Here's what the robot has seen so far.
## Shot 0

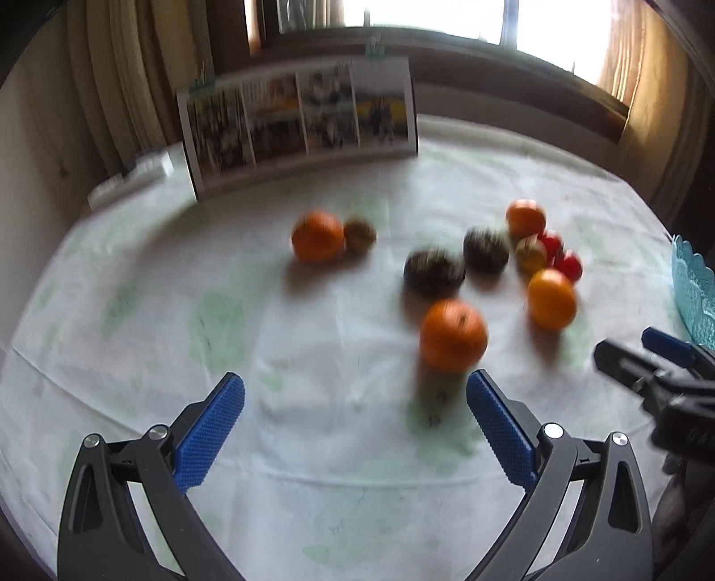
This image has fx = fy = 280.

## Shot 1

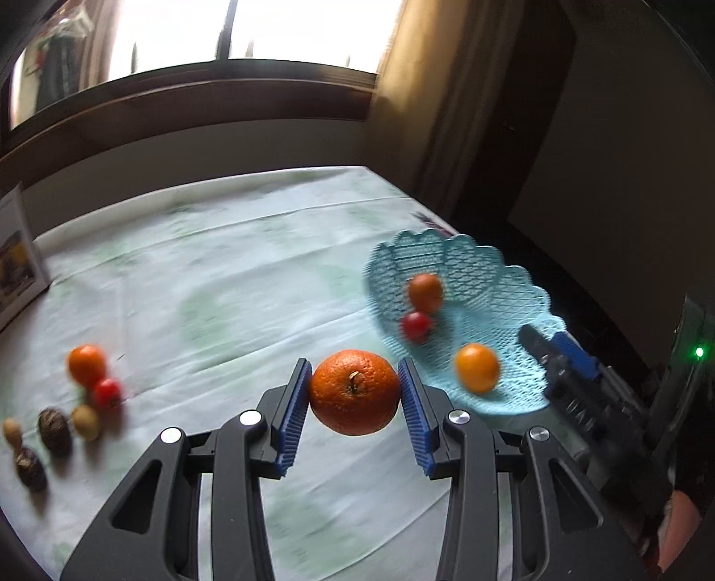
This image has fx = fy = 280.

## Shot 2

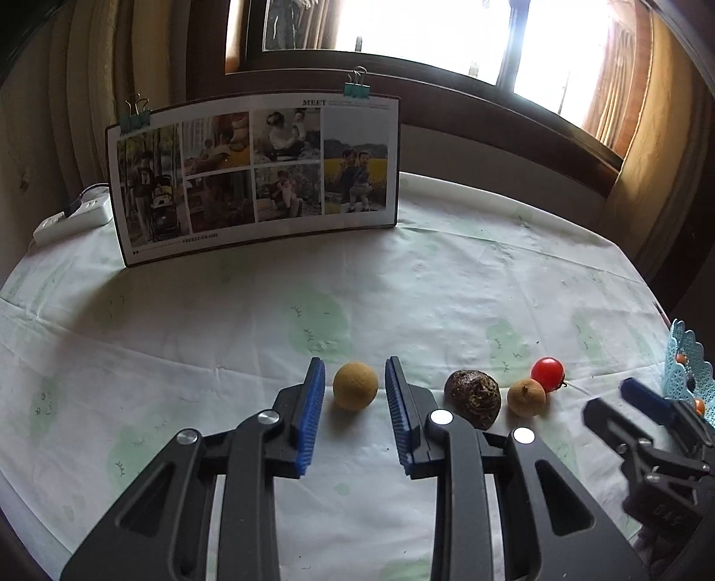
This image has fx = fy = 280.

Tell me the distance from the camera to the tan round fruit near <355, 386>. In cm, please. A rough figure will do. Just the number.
14
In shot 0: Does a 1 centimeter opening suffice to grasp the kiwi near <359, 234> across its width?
Nope
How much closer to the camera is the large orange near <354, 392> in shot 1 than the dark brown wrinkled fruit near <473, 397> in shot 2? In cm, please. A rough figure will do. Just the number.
4
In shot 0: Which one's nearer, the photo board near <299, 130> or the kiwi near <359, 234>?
kiwi
